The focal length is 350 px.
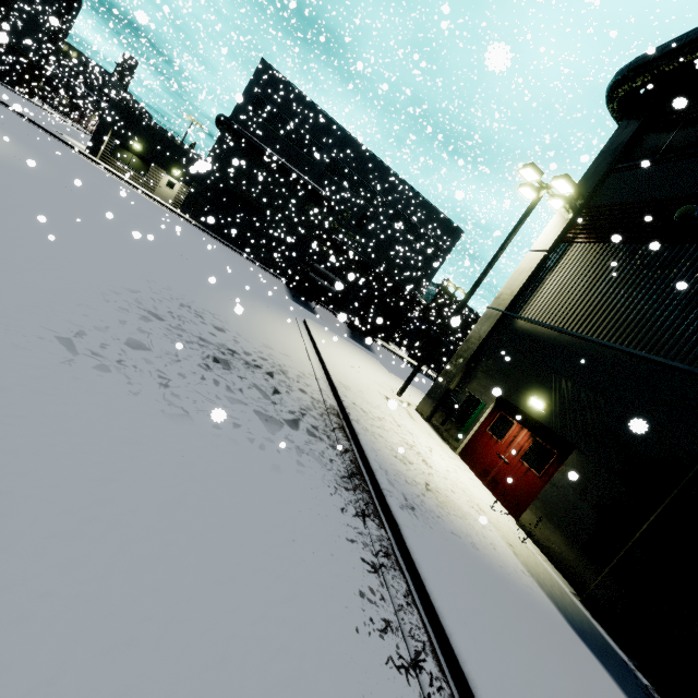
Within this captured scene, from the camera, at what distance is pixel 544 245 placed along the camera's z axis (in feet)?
40.8

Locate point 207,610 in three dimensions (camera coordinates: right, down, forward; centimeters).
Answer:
(-110, 203, 272)

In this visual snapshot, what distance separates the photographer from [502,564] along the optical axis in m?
5.98

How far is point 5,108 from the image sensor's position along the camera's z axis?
25.3m

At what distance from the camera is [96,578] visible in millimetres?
2463

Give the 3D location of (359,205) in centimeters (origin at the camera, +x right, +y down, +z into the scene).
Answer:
(105, -1452, 3534)

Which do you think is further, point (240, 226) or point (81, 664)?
point (240, 226)

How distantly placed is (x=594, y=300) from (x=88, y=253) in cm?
1329

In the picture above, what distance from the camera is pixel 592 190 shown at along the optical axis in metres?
11.9

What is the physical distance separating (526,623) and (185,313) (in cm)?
888

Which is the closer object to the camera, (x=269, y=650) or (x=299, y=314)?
(x=269, y=650)

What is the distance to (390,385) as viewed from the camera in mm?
15781

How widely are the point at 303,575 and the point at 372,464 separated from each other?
3.00 metres

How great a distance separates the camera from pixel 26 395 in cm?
350

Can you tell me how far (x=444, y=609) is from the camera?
3.92m

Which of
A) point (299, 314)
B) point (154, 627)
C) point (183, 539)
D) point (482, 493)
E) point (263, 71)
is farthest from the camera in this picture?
point (263, 71)

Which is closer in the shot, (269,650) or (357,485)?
(269,650)

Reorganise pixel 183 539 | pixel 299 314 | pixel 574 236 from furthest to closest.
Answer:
pixel 299 314 → pixel 574 236 → pixel 183 539

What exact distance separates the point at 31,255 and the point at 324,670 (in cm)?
797

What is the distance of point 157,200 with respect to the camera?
2939 centimetres

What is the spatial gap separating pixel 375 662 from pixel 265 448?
9.59 feet

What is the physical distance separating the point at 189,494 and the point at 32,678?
178 cm

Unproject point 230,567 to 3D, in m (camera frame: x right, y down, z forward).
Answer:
(-1.07, 1.98, 3.16)
